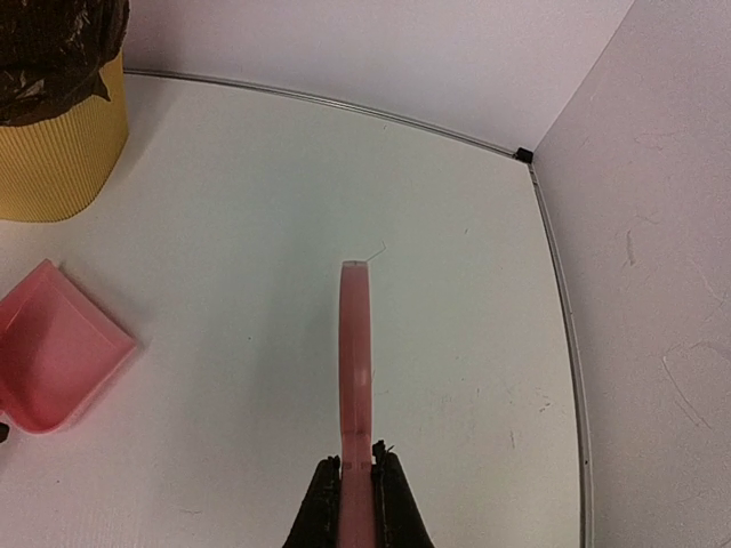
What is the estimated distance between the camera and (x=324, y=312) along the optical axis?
0.382 metres

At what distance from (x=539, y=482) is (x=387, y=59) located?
594 mm

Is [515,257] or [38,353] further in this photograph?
[515,257]

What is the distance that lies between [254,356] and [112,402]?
138 millimetres

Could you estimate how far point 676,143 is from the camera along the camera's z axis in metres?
0.327

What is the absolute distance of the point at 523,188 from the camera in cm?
57.7

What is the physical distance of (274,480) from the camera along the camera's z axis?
28.8 cm

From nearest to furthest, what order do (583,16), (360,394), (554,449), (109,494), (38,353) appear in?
(360,394) → (109,494) → (38,353) → (554,449) → (583,16)

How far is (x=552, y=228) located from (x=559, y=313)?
6.14 inches

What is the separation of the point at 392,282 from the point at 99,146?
0.367 m

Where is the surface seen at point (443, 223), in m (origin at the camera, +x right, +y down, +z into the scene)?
(0.109, -0.066, 0.488)

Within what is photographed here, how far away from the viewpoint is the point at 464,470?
0.327 m

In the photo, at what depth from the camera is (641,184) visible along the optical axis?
0.385m

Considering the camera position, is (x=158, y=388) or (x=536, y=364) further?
(x=536, y=364)

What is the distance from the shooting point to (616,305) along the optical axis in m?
0.403

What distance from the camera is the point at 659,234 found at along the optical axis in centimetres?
35.1

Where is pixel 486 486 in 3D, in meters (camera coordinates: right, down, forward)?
(0.122, 0.201, 0.321)

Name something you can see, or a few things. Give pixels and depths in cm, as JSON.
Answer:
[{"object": "pink brush", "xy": [355, 365], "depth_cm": 10.2}]
